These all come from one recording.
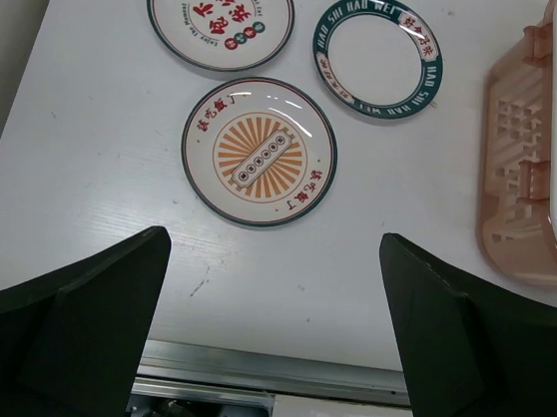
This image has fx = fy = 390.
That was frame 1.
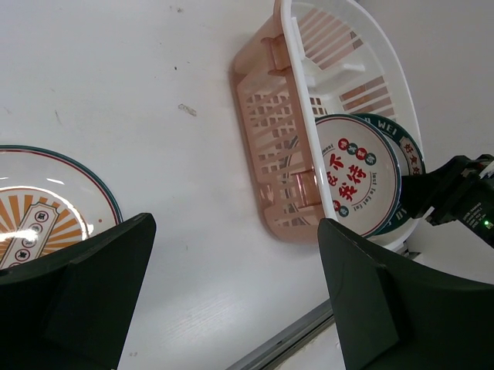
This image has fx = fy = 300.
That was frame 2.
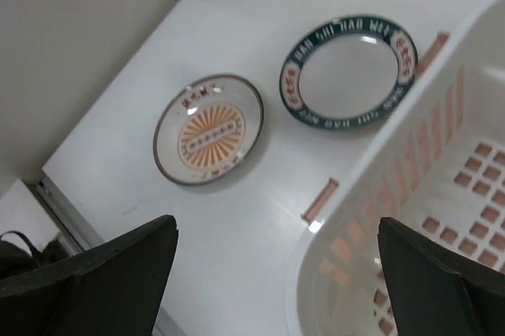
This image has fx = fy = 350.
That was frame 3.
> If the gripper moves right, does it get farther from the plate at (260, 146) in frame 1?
Yes
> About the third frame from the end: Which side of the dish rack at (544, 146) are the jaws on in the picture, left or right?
Left
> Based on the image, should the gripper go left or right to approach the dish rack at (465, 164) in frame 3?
Right
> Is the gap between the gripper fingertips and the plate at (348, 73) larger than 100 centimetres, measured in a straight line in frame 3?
No
